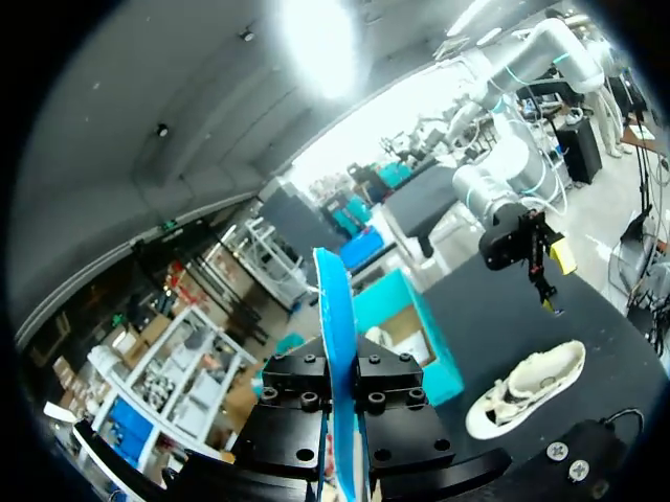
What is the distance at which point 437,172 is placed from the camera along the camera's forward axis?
1861 millimetres

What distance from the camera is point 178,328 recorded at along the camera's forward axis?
1825mm

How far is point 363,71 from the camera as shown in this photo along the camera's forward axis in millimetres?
3613

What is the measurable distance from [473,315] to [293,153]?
5.869 m

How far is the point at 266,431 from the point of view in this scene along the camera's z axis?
52 mm

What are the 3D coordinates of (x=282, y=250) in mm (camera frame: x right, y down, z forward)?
(-1095, -129, 3994)

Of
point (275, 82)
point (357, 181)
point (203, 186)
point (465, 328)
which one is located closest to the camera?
point (465, 328)

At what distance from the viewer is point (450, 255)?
6.514ft

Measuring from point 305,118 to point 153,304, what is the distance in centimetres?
532.4

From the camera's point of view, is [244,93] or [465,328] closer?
[465,328]

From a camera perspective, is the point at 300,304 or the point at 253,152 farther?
the point at 253,152

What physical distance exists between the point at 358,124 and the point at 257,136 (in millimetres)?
2593

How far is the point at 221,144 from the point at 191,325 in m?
3.242

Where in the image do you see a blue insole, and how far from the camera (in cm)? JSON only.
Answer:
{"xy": [335, 335], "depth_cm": 8.8}

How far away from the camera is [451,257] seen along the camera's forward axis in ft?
6.390

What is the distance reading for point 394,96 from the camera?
443.3 cm

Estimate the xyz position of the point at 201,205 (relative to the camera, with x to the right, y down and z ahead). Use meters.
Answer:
(-2.659, -0.989, 3.521)

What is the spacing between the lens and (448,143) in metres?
1.268
